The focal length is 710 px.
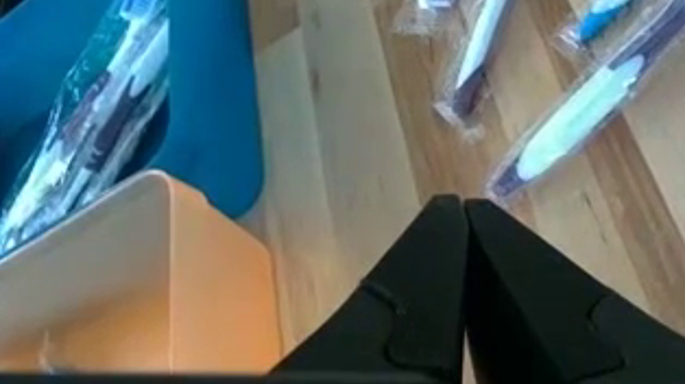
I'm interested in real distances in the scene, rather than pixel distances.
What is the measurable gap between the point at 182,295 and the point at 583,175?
151mm

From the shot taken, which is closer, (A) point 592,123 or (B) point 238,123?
(A) point 592,123

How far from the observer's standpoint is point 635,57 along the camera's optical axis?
9.64 inches

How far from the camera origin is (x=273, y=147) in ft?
1.171

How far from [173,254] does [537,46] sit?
0.538ft

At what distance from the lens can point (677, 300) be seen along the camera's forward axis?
0.218m

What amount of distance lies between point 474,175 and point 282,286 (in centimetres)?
10.1

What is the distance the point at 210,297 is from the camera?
276mm

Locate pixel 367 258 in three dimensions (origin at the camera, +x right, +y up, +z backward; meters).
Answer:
(0.011, -0.027, -0.298)

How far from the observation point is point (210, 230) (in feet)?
0.963

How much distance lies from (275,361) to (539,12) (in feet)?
0.599

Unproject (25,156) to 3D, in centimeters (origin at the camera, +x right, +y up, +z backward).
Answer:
(-21.6, 2.6, -49.9)

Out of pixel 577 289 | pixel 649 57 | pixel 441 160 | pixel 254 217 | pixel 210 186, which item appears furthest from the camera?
pixel 254 217

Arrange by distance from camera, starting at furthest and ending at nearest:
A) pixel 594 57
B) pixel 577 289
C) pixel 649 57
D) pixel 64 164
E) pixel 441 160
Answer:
1. pixel 64 164
2. pixel 441 160
3. pixel 594 57
4. pixel 649 57
5. pixel 577 289

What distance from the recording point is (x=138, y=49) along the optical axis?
16.15 inches

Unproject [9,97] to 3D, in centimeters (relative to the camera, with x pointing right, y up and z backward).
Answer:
(-23.0, 6.7, -50.3)

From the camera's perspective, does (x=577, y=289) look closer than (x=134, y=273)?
Yes

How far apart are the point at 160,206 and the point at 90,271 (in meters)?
0.063

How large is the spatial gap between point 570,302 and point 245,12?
366mm

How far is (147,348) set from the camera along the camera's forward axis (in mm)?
354

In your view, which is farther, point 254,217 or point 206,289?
point 254,217

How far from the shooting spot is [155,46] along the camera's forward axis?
0.404 meters

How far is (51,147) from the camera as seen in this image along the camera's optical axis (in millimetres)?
433
